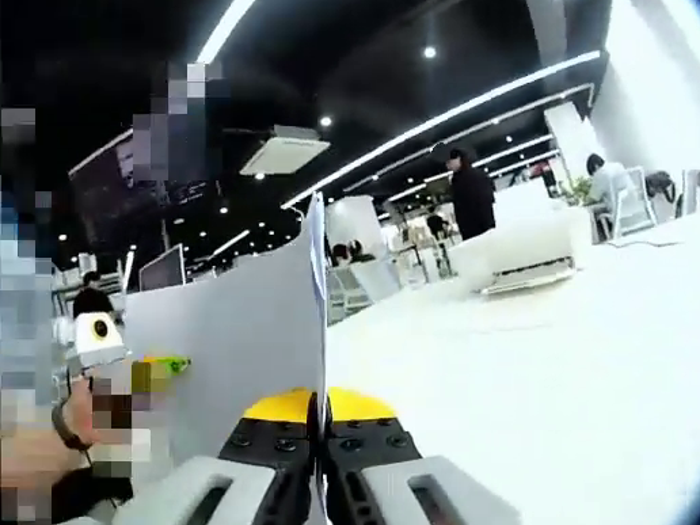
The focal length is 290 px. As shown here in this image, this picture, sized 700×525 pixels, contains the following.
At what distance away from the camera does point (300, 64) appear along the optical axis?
223.2 centimetres

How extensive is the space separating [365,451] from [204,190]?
2.915 feet

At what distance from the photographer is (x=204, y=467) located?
0.048 m

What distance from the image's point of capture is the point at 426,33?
210.7 cm

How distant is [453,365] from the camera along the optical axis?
0.397m

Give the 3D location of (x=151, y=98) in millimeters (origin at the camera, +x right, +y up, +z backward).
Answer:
(-1757, 1517, -1811)

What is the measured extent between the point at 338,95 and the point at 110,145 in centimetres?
280.7

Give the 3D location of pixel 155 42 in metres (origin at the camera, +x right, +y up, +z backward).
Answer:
(-1.389, 1.669, -1.272)

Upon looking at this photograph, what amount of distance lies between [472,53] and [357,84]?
149.9cm

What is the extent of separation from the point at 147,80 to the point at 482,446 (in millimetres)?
2855

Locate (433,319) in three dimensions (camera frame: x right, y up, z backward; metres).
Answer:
(0.208, -0.140, -0.680)

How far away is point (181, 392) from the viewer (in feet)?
0.697

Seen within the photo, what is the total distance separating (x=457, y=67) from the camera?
273.7cm

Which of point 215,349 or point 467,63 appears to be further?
point 467,63

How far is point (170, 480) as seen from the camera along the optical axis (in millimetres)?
42

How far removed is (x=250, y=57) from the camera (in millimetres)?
1917

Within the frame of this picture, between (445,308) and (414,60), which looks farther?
(414,60)

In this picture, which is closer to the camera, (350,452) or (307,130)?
(350,452)

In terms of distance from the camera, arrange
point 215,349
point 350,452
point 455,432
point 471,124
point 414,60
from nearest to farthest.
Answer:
point 350,452 < point 215,349 < point 455,432 < point 414,60 < point 471,124

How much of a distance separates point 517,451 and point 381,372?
301 millimetres

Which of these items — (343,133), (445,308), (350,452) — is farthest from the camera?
(343,133)

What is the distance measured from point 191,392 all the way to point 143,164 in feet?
2.811

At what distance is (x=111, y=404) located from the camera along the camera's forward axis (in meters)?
0.190
